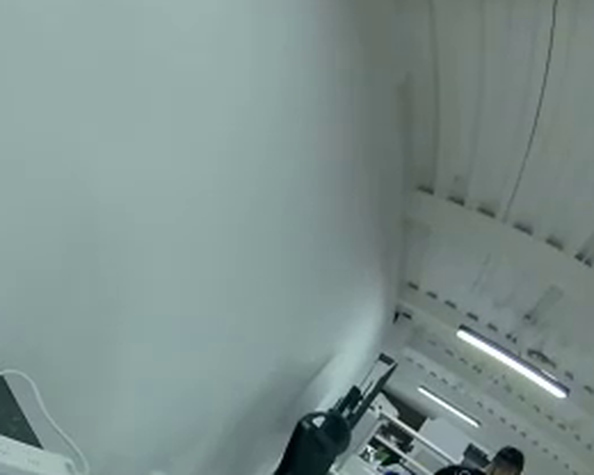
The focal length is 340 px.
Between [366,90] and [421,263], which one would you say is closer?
[366,90]

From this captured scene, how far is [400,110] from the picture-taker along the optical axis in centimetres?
302.6

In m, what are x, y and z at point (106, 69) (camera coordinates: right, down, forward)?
(-0.493, -0.523, 0.909)

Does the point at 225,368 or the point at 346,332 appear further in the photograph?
the point at 346,332

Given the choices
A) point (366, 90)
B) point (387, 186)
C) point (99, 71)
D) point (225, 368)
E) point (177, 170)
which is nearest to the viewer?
point (99, 71)

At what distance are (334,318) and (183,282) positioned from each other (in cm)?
193.1

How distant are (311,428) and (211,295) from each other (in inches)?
56.32

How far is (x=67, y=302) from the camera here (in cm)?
94.5

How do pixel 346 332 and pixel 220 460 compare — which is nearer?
pixel 220 460

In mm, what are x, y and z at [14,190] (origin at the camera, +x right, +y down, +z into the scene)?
(-713, -178, 733)

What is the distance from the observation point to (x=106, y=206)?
3.325ft

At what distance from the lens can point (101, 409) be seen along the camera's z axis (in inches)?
46.05

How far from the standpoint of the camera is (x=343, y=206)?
257.8 centimetres

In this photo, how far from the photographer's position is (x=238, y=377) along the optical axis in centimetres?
207.8

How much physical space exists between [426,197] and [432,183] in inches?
8.42

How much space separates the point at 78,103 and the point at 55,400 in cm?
105.4

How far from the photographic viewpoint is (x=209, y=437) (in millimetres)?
2026

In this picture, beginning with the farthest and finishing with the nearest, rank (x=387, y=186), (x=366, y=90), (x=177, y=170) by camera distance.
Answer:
1. (x=387, y=186)
2. (x=366, y=90)
3. (x=177, y=170)

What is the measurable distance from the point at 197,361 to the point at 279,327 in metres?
0.762

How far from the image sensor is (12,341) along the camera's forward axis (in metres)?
0.777

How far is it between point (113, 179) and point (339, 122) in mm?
1515

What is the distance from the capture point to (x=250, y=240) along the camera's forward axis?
5.772 ft

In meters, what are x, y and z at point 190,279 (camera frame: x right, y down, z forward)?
(-0.446, 0.172, 1.458)
